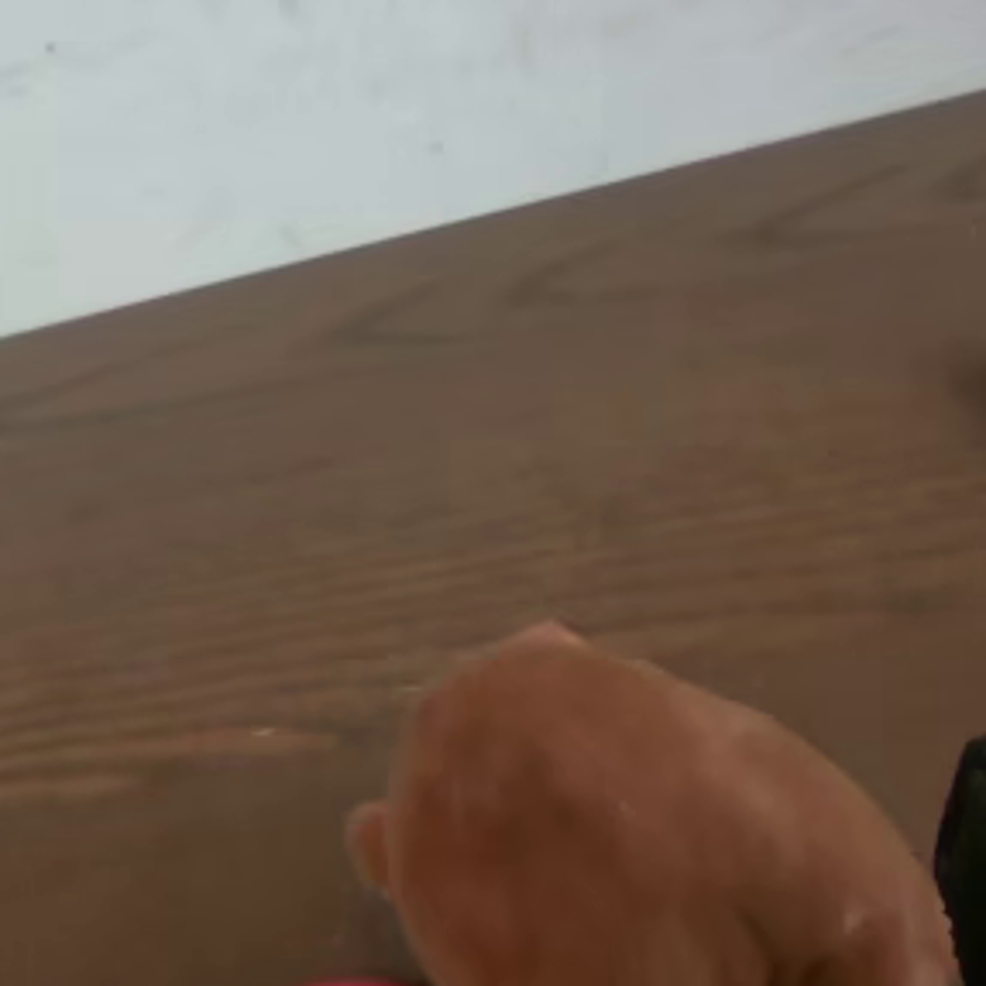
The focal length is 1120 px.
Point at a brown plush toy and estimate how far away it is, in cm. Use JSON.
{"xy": [637, 864], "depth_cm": 18.0}
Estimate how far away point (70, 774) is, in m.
0.338
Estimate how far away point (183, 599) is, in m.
0.397
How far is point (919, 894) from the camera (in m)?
0.199
